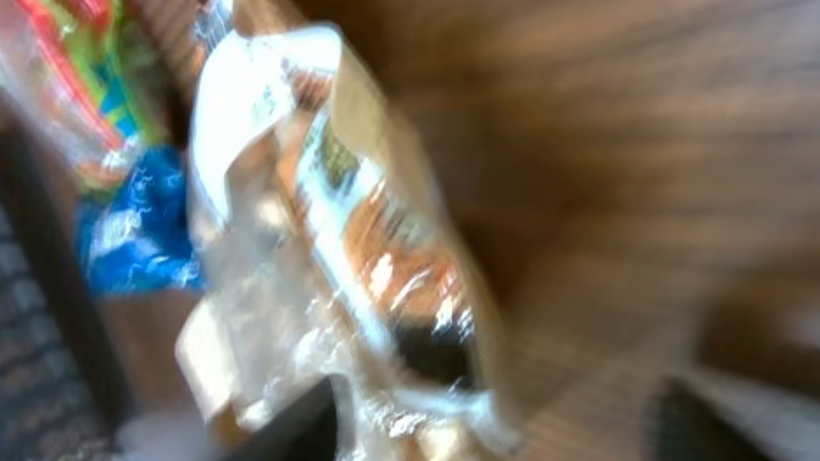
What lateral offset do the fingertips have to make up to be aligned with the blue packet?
0.141m left
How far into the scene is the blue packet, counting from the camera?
0.220m
